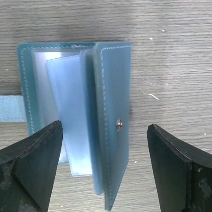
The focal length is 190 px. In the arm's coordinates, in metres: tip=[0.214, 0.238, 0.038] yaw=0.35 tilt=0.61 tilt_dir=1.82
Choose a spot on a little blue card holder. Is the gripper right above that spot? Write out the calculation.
Little blue card holder: pixel (115, 88)
Going straight down, the gripper lands at: (104, 128)
Gap right in the picture ≈ 0.007 m
Gap up in the picture ≈ 0.034 m
Picture right, in the arm's axes = (cos(yaw), sin(yaw)) = (cos(0.35), sin(0.35)) = (0.939, 0.343)
Picture up, in the arm's axes = (-sin(yaw), cos(yaw)) = (-0.343, 0.939)
Move = gap right × picture right + gap up × picture up = 0.007 × (0.939, 0.343) + 0.034 × (-0.343, 0.939) = (-0.005, 0.034) m
New position = tip + move = (0.214, 0.238) + (-0.005, 0.034) = (0.209, 0.272) m
Distance to move = √((-0.005)² + 0.034²) = 0.034 m
Lined up (within 0.02 m)? 0.034 ≥ 0.02, so no
